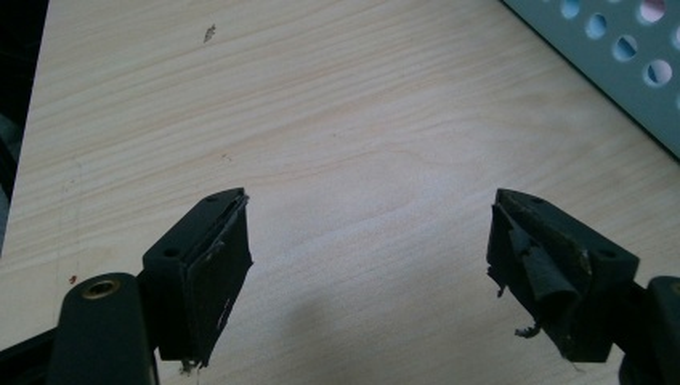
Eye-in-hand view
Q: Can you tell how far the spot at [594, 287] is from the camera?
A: Approximately 6.3 centimeters.
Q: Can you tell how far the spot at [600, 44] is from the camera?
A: Approximately 13.9 centimeters.
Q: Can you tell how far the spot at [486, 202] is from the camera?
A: Approximately 13.3 centimeters.
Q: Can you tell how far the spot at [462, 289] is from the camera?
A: Approximately 11.9 centimeters.
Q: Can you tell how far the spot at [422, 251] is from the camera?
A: Approximately 12.7 centimeters.
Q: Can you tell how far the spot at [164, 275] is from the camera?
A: Approximately 6.5 centimeters.
